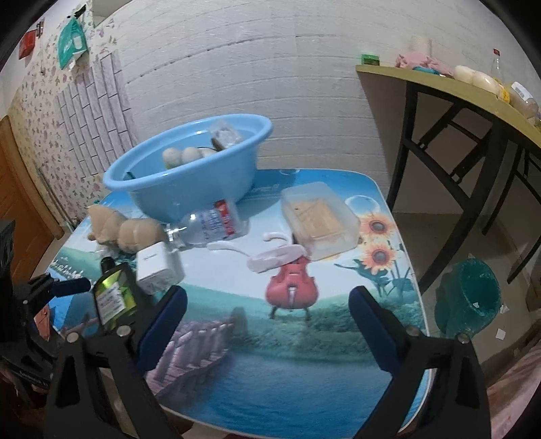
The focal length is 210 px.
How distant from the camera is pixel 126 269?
182 millimetres

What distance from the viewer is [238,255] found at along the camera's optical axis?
214 millimetres

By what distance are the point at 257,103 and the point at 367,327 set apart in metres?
0.736

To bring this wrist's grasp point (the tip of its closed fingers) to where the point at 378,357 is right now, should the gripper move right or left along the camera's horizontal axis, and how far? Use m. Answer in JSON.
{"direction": "right", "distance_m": 0.046}

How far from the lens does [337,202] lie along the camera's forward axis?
0.702 feet

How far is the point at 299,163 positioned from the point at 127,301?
0.755m

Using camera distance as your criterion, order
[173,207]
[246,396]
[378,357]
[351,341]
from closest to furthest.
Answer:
1. [378,357]
2. [246,396]
3. [351,341]
4. [173,207]

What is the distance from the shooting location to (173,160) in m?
0.190

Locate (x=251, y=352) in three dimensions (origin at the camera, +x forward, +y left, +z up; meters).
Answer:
(0.137, 0.013, -0.095)

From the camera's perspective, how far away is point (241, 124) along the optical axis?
1.059 feet

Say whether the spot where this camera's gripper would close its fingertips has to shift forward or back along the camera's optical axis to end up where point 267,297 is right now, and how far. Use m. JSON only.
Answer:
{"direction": "forward", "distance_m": 0.044}

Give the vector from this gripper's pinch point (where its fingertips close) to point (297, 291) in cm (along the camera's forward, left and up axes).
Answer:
(4.5, -2.4, -2.0)

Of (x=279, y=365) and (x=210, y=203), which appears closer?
(x=279, y=365)

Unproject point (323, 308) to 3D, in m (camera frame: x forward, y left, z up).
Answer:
(0.159, -0.046, -0.067)

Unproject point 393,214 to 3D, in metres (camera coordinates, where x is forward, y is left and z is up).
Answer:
(0.935, -0.648, 0.068)

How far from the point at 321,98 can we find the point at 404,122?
0.296 metres

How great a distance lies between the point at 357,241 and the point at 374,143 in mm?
660

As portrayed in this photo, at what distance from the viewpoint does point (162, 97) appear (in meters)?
0.609

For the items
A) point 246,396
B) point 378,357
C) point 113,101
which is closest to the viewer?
point 378,357

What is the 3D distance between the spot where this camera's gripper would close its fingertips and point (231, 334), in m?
0.062

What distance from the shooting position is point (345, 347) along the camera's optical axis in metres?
0.130

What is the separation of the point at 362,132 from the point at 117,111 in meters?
1.038

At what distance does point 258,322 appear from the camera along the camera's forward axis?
0.513 ft

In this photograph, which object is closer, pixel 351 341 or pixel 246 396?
pixel 246 396

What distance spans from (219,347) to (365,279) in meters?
0.141

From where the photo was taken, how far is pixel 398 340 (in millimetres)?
58

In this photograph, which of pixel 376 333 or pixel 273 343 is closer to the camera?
pixel 376 333
